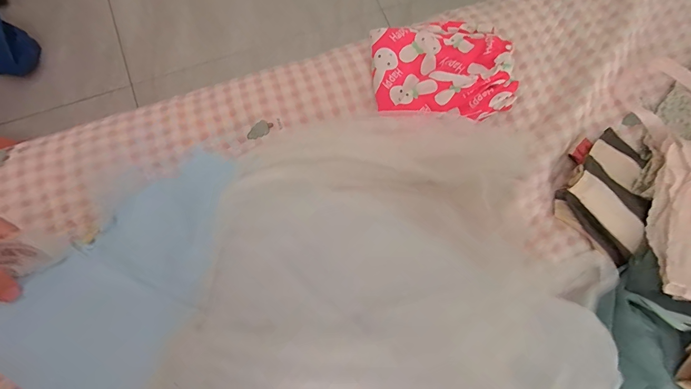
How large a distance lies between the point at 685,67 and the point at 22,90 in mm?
1610

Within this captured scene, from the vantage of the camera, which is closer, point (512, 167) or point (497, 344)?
point (497, 344)

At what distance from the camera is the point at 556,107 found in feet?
1.662

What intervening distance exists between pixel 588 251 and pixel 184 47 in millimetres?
1119

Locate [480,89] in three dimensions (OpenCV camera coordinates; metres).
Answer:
(0.192, -0.150, 0.466)

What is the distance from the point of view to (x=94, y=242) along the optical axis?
0.363 m

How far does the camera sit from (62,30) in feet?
3.476

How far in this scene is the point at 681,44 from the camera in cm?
54.2

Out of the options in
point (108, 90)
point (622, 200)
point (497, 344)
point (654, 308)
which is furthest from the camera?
point (108, 90)

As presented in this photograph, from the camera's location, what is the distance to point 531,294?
1.015ft

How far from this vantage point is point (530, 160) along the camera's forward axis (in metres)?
0.483

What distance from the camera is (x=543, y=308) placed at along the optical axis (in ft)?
0.978

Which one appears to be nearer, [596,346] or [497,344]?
[497,344]

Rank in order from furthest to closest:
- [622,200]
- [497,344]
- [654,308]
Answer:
1. [622,200]
2. [654,308]
3. [497,344]

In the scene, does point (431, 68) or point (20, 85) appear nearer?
point (431, 68)

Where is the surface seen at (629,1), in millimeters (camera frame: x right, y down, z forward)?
(473, -322, 545)

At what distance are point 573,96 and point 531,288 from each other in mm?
343

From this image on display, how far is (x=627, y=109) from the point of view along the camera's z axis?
51.8cm

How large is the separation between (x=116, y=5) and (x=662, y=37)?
1.431 meters

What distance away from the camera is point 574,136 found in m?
0.500

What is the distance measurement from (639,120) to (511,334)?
1.545 feet

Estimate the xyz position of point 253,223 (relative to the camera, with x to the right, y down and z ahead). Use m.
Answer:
(-0.089, 0.028, 0.316)

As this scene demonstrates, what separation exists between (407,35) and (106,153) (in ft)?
1.595
